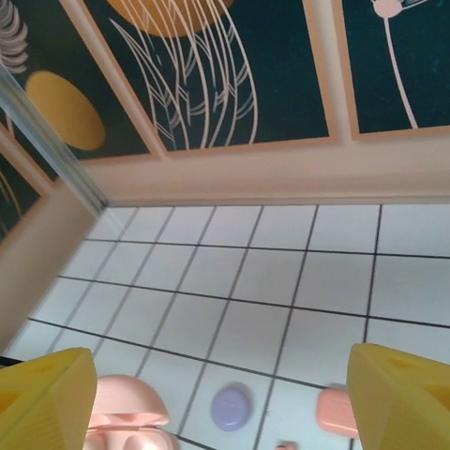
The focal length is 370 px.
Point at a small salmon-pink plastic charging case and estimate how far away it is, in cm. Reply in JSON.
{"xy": [128, 408], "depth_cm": 14.2}
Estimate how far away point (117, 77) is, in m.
0.622
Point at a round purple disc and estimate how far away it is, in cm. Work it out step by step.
Pixel: (230, 408)
Edges: (211, 407), (250, 407)
Span in the image = 250 - 211 = 39 px
Actual span ≈ 4.8 cm
Distance from the camera = focal length · actual span / span in the image = 370 · 4.8 / 39 = 45.5 cm
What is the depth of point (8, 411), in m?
0.062
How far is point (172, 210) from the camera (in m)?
0.775
